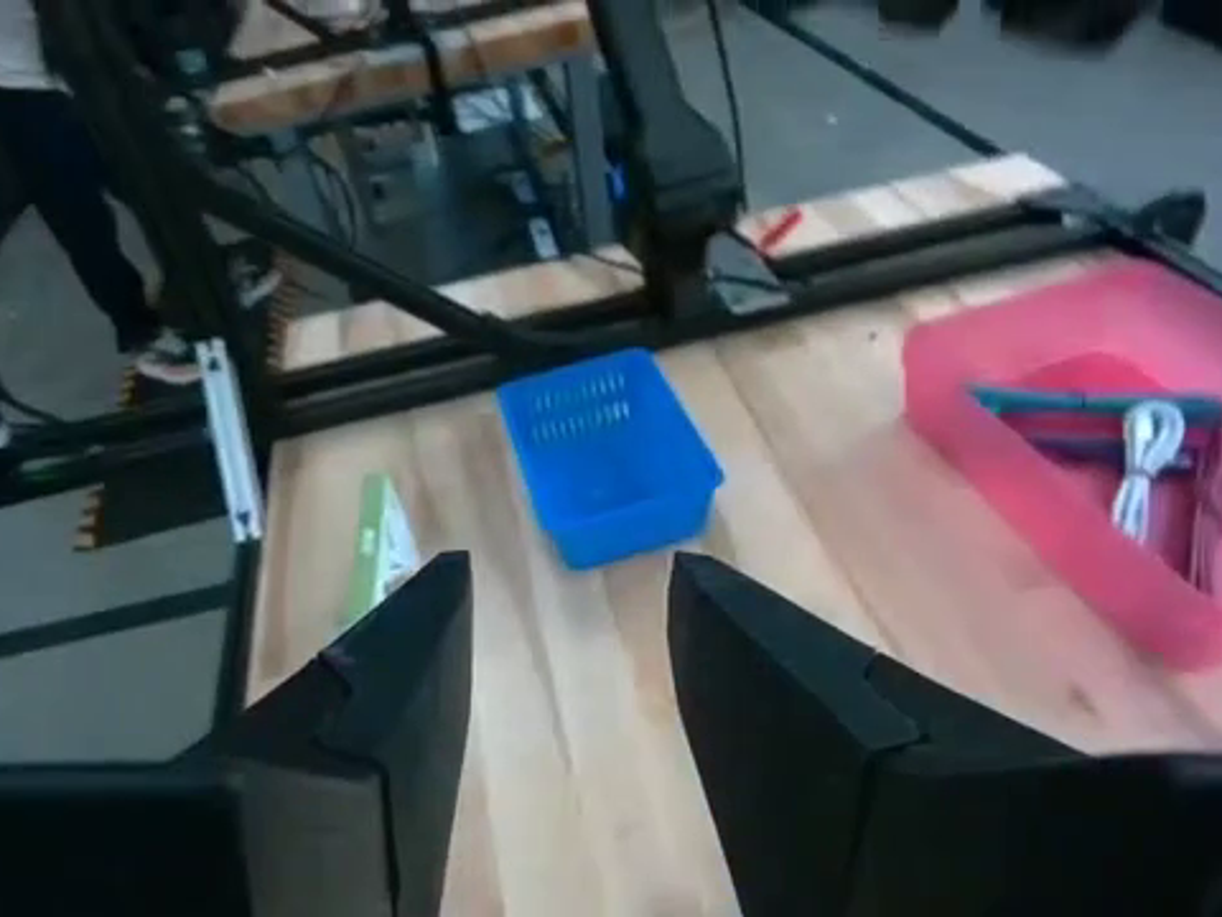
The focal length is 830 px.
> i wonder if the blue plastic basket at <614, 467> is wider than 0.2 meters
no
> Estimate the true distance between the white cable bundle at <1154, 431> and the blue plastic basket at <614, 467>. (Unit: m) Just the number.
0.331
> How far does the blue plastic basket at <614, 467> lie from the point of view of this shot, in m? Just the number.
0.601
